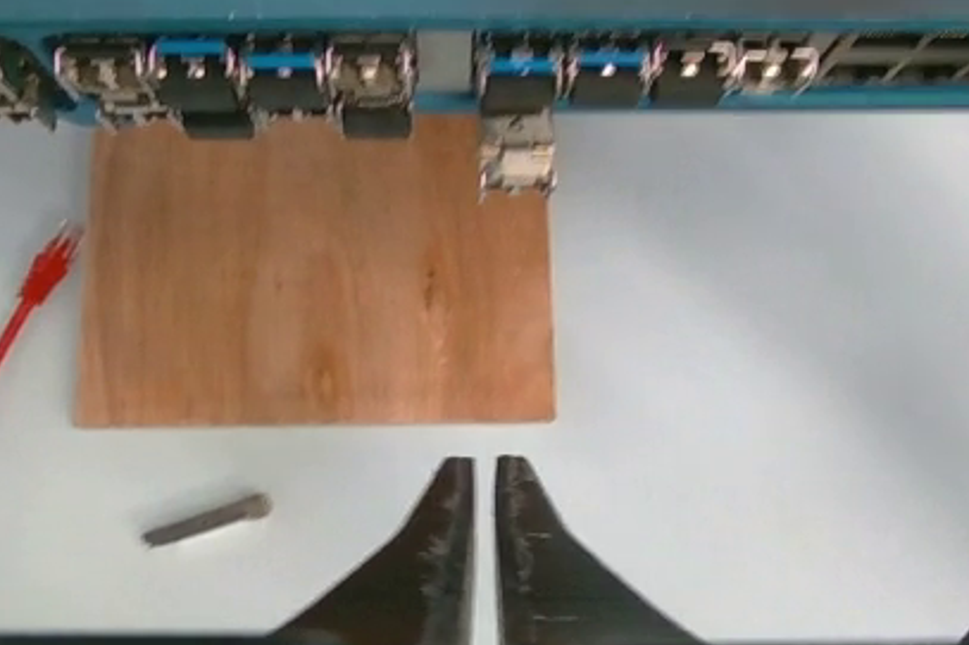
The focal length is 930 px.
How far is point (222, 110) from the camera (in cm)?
16.0
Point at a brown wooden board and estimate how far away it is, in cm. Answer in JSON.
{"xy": [320, 267], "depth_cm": 44.2}
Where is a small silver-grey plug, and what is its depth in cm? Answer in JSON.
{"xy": [517, 153], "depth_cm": 17.3}
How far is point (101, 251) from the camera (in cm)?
43.7
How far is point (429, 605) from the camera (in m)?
0.09
